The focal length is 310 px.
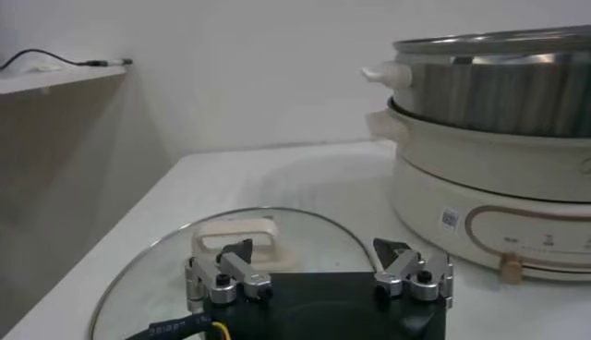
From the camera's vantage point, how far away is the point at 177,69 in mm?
685

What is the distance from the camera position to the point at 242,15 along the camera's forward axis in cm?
63.5

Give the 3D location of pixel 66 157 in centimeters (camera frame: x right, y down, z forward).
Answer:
(-59.6, -4.6, 78.7)

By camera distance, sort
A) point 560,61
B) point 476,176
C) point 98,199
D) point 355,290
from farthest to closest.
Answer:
point 98,199, point 476,176, point 560,61, point 355,290

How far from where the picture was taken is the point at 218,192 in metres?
0.537

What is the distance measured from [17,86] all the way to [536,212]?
25.40 inches

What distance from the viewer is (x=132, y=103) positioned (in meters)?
0.721

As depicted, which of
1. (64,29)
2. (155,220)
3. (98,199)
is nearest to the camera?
(155,220)

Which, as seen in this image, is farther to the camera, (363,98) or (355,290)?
(363,98)

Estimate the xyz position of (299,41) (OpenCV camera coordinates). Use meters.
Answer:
(0.009, -0.286, 0.649)

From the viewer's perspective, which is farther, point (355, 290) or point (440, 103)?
point (440, 103)

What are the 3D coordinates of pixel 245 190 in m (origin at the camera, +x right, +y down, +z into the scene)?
(-0.089, 0.027, 0.536)

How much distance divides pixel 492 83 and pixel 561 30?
0.882ft

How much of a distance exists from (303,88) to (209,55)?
0.720 ft

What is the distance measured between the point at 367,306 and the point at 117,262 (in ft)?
1.134

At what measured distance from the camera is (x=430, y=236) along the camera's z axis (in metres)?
0.342

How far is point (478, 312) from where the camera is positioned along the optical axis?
0.269 m

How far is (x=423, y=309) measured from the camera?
144 millimetres

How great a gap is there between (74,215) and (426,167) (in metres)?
0.948

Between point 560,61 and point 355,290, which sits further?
point 560,61

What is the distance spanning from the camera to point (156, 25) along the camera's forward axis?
65.0 centimetres

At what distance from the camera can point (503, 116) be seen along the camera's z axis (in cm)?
24.5

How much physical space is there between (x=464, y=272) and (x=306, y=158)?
400 mm
